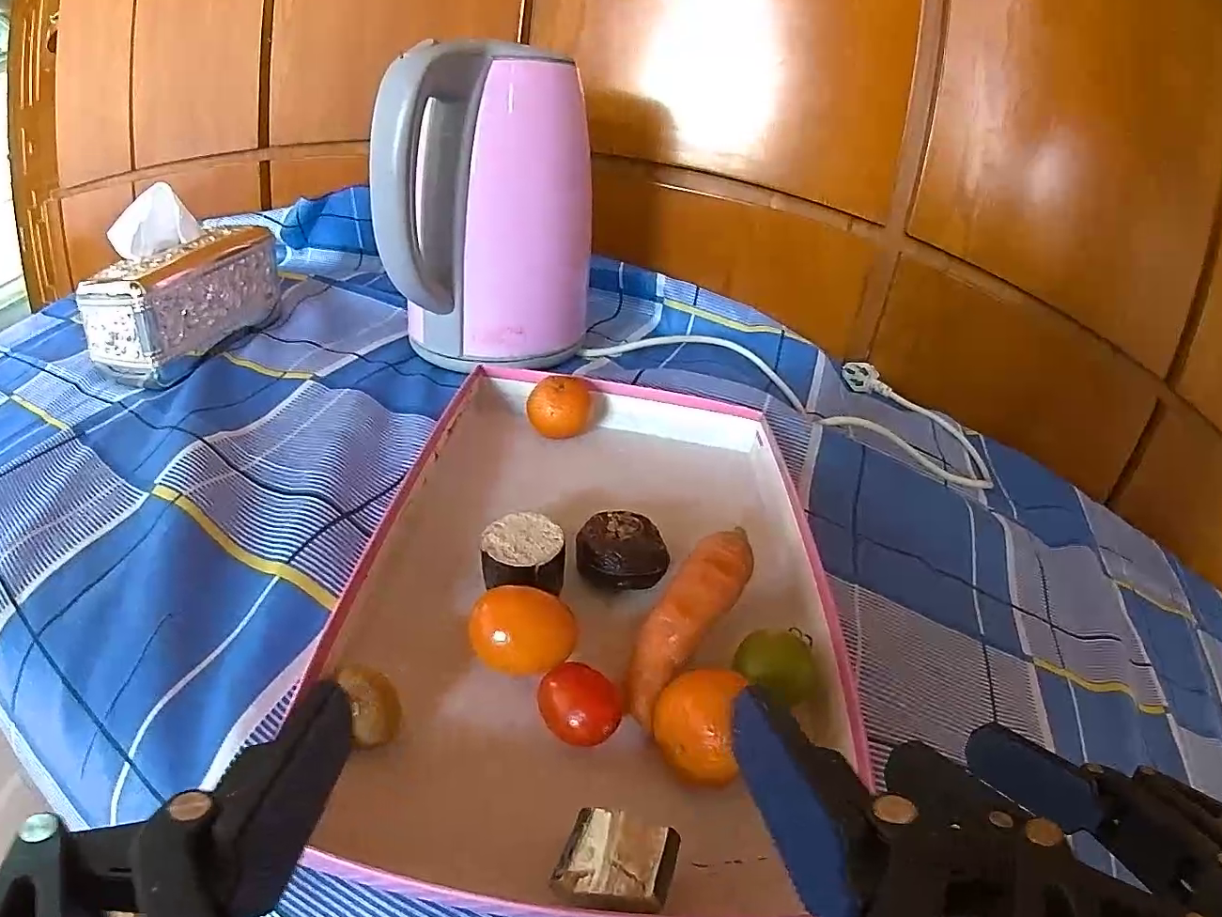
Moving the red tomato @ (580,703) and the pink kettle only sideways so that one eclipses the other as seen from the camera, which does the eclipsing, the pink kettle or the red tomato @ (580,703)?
the red tomato
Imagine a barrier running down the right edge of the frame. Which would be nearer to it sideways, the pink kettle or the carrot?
the carrot
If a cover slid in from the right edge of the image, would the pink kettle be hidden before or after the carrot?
after
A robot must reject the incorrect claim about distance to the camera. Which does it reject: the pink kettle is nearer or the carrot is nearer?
the pink kettle is nearer
